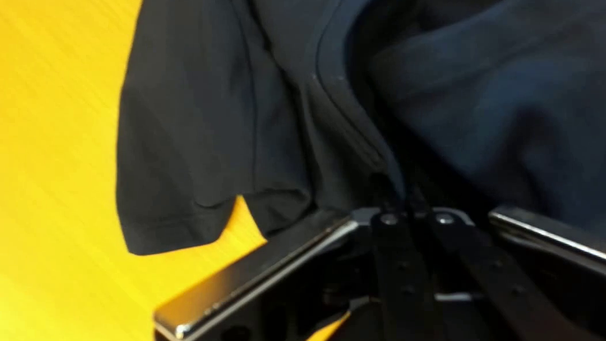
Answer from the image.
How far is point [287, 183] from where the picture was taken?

20.0 centimeters

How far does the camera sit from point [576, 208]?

16.7 centimeters

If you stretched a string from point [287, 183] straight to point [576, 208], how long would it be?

12.3 centimeters

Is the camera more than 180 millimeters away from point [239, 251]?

yes

